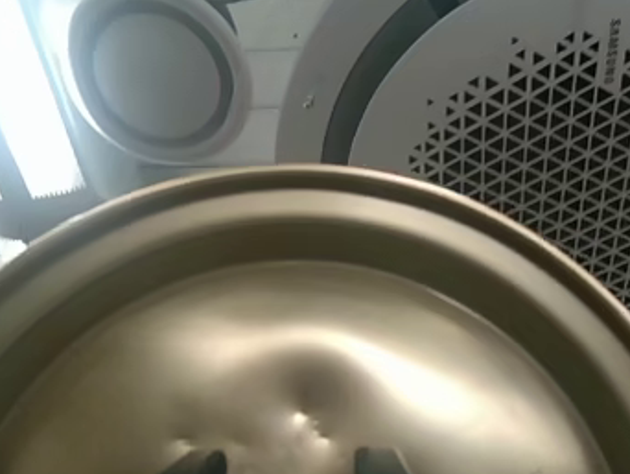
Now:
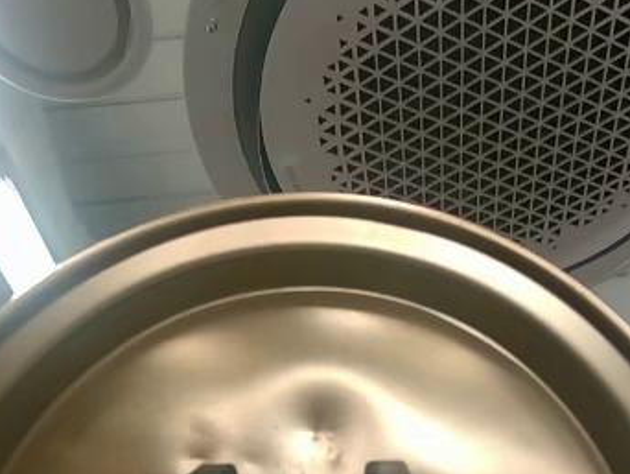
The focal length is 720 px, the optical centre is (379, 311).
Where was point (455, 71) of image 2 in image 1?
[539, 158]
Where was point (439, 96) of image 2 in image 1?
[521, 182]
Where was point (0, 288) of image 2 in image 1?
hidden
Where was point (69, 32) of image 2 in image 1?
[174, 100]
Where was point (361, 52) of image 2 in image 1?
[448, 135]
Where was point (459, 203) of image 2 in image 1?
hidden
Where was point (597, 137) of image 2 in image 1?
out of view
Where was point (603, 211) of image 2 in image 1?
out of view
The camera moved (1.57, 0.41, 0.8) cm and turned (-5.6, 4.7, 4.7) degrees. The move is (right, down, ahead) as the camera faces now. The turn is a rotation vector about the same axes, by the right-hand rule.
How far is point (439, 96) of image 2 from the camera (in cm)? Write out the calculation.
Match in image 1: (521, 182)
Lens distortion: small
With the camera's turn undone = (521, 182) rotated by (5.6, -4.7, -4.7) degrees = (449, 101)
Shift in x = 449 - 439 = 10 px
Pixels from centre = 449 - 379 = 70 px
Depth = (focal length · move right - pixels from centre · move ahead) / shift = (720 · 1.57 - 70 · 0.8) / 10 = (1130.4 - 56) / 10 = 1074.4 / 10 = 107.4 cm
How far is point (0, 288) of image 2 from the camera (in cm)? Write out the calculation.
Match in image 1: hidden, so can't triangulate
Depth ≈ 150.3 cm
